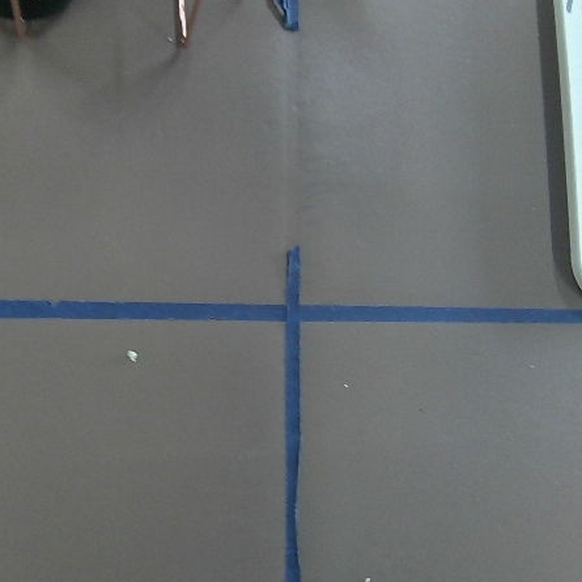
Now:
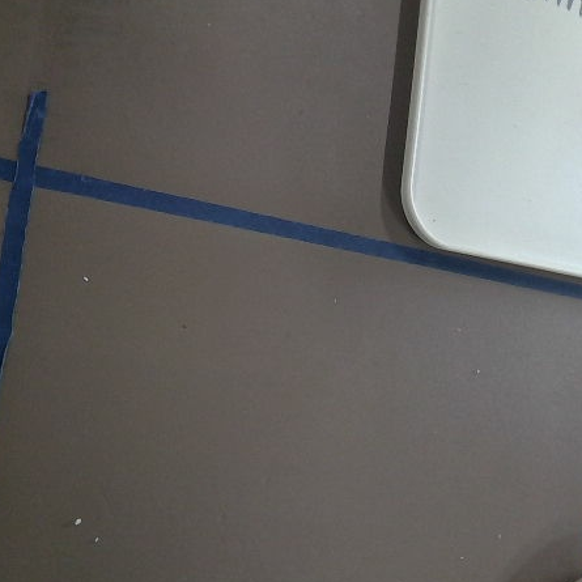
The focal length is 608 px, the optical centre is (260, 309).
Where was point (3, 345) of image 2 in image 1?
[297, 449]
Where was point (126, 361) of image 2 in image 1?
[383, 446]
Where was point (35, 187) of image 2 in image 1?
[302, 322]
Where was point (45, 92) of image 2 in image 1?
[298, 247]
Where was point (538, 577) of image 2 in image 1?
out of view
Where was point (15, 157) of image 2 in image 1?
[284, 302]
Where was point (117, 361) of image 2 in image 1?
[377, 447]
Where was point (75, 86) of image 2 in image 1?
[317, 237]
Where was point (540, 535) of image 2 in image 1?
out of view
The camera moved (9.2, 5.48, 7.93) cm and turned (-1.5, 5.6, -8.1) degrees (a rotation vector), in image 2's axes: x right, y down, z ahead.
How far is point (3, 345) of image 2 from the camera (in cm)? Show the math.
In image 1: (297, 449)
Lens distortion: small
Corrected for the turn = (297, 449) rotated by (1.5, -5.6, 8.1) degrees = (219, 432)
Parallax in x = 219 - 3 = 216 px
Pixels from centre = 219 - 260 = -41 px
Depth = (focal length * move right - pixels from centre * move ahead) / parallax = (608 * 9.2 - (-41) * 7.93) / 216 = (5593.6 - (-325.13)) / 216 = 5918.73 / 216 = 27.4 cm
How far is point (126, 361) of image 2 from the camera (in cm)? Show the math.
In image 1: (383, 446)
Lens distortion: small
Corrected for the turn = (383, 446) rotated by (1.5, -5.6, 8.1) degrees = (303, 439)
Parallax in x = 303 - 126 = 177 px
Pixels from centre = 303 - 260 = 43 px
Depth = (focal length * move right - pixels from centre * move ahead) / parallax = (608 * 9.2 - 43 * 7.93) / 177 = (5593.6 - 340.99) / 177 = 5252.61 / 177 = 29.7 cm
